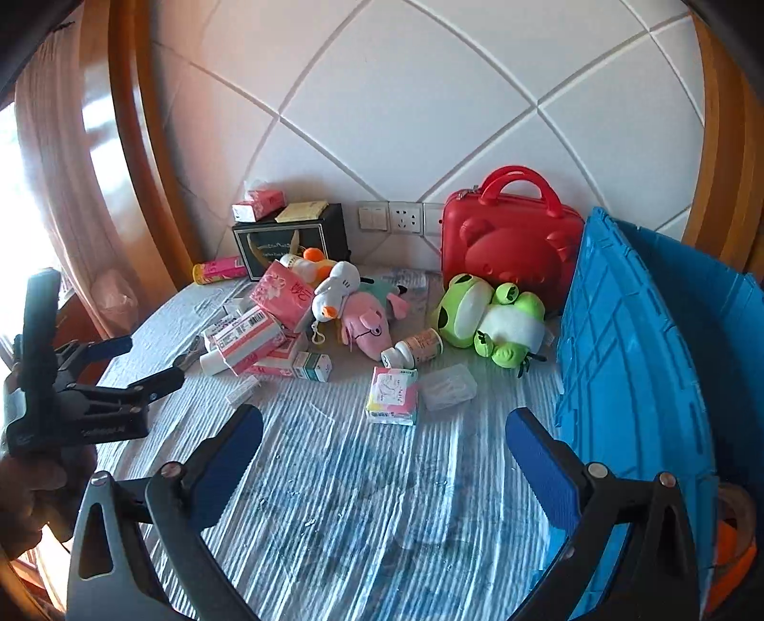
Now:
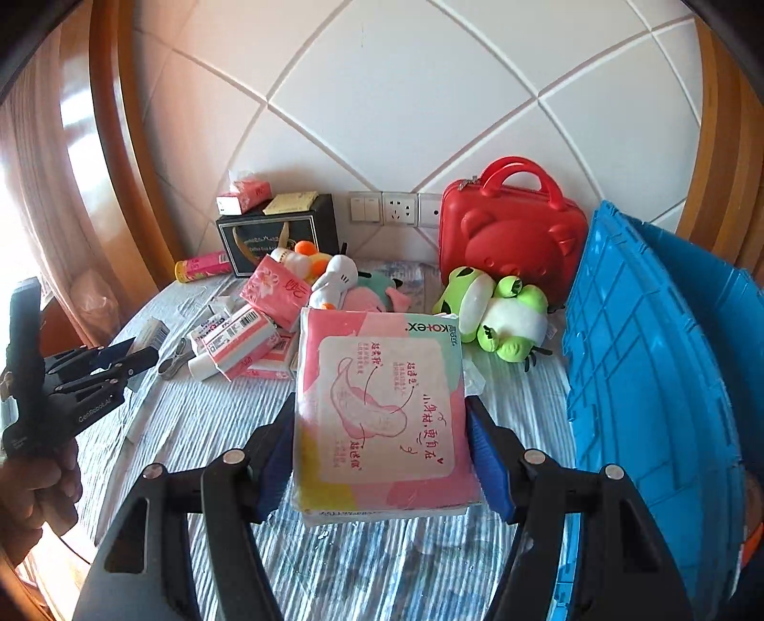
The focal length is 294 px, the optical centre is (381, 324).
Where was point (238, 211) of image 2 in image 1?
[252, 219]
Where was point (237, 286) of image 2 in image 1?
[251, 289]
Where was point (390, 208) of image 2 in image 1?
[396, 217]
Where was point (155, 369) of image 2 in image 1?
[170, 363]
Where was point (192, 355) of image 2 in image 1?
[204, 351]
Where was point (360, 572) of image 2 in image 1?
[340, 561]
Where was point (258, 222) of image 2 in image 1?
[271, 229]
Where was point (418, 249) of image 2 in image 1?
[424, 257]
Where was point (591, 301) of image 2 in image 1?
[581, 306]
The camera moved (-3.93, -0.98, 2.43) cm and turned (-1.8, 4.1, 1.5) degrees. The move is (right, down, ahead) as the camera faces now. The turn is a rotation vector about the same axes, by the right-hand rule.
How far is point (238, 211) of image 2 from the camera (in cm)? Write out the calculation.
In image 1: (252, 219)
Lens distortion: too large to triangulate
Estimated depth ≈ 58.9 cm
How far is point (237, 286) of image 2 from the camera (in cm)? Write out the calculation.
In image 1: (251, 289)
Lens distortion: too large to triangulate
Estimated depth ≈ 70.8 cm
